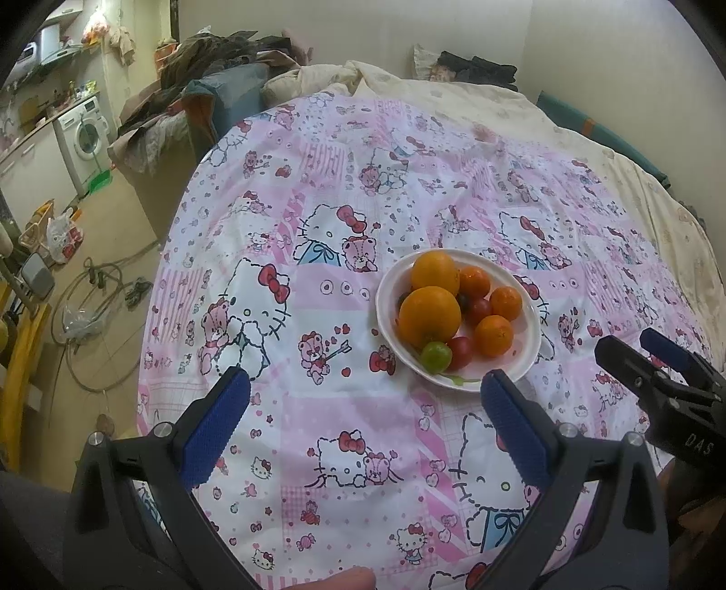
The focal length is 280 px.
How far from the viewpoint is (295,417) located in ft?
0.71

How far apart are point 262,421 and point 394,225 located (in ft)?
0.99

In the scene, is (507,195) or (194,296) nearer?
(194,296)

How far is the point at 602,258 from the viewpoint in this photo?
1.266 ft

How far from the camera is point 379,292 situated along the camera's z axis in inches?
11.94

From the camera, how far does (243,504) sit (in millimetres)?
156

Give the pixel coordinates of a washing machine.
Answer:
(86, 132)

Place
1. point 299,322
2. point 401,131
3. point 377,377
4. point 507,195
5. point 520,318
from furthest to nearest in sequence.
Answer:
point 401,131 > point 507,195 > point 520,318 > point 299,322 > point 377,377

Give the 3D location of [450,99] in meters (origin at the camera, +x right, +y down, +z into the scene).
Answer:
(0.376, -0.845, 0.974)

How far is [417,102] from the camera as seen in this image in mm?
736

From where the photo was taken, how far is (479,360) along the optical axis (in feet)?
0.92

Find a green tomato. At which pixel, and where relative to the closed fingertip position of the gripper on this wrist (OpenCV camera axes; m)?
(436,356), offset (0.065, 0.024, 0.113)

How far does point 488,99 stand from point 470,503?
1.44 metres

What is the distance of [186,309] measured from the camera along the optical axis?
0.28 meters

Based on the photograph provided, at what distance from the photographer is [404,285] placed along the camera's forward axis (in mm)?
328

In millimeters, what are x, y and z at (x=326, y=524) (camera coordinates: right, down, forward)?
(-30, 183, 162)

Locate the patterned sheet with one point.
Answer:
(318, 204)

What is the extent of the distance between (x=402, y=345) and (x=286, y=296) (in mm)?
132

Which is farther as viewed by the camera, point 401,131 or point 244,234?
point 401,131

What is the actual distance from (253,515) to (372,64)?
5.787 ft

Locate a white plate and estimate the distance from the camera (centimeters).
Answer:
(531, 350), 26.6 centimeters
